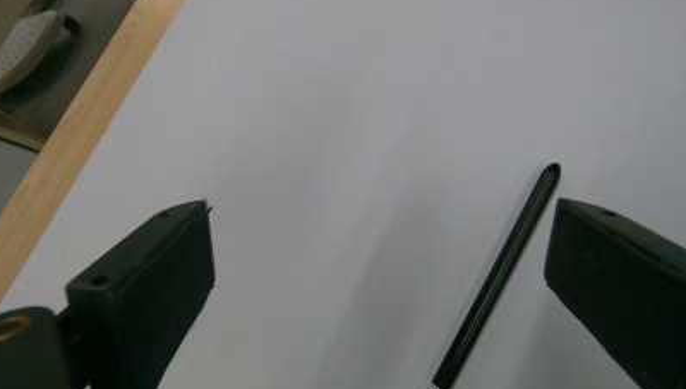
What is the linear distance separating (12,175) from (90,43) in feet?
2.010

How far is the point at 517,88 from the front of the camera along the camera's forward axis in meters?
0.175

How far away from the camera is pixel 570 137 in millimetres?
161

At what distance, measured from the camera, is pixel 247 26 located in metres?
0.248

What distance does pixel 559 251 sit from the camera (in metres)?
0.092

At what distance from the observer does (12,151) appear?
1053 millimetres

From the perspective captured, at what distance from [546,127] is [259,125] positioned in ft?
0.492

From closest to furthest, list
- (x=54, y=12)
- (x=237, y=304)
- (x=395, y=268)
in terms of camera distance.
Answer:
(x=395, y=268), (x=237, y=304), (x=54, y=12)

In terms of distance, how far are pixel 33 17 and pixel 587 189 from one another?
1.840 m

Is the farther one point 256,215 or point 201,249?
point 256,215

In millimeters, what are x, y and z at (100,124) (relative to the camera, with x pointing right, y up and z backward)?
(-199, 58, -301)

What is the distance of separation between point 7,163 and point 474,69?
53.18 inches

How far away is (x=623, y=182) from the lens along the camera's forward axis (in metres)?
0.149

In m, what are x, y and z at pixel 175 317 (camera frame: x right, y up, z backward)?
(-0.034, -0.025, -0.075)

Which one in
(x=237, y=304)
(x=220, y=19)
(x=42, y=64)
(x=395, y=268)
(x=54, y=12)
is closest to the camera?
(x=395, y=268)

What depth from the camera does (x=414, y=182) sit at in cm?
17.8

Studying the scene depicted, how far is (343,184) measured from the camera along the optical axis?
19.0 centimetres

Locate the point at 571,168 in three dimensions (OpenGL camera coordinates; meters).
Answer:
(0.096, 0.011, -0.157)

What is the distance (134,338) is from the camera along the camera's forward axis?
0.204 feet

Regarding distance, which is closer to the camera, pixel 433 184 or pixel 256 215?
pixel 433 184

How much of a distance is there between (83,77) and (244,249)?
152.2 cm

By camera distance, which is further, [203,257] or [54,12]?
[54,12]

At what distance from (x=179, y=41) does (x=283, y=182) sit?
151 millimetres
